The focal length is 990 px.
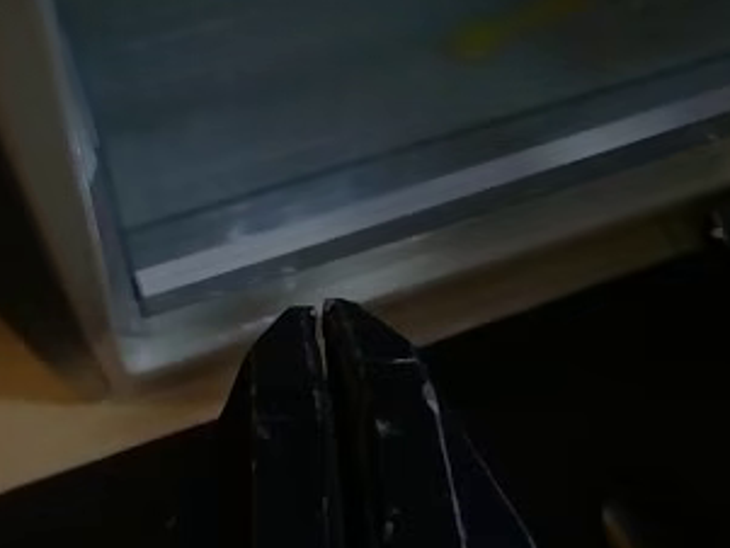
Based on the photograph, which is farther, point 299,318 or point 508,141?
point 508,141

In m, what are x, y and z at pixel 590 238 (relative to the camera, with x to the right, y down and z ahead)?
(0.181, -0.029, 0.817)

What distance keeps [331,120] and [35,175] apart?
224 millimetres

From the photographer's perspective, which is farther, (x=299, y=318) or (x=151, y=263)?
(x=151, y=263)

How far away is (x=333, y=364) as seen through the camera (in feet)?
0.30

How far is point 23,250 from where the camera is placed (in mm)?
319

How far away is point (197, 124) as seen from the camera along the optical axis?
17.72 inches

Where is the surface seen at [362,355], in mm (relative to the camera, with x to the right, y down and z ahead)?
(0, 7, 89)

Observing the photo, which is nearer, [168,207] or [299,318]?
[299,318]

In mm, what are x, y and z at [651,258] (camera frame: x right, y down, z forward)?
(232, -14, 833)

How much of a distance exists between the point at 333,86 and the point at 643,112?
15.8 cm

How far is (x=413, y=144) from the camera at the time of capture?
0.47 meters

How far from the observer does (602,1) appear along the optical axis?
508 millimetres

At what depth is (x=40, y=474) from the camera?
2.314 feet

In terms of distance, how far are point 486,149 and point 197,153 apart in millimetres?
139

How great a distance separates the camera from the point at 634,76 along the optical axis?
506 millimetres

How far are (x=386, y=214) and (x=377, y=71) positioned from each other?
72mm

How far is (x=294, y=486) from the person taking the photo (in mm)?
75

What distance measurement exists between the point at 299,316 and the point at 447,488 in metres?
0.03

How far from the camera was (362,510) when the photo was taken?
7.6cm

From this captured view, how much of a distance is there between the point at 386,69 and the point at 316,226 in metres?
0.09
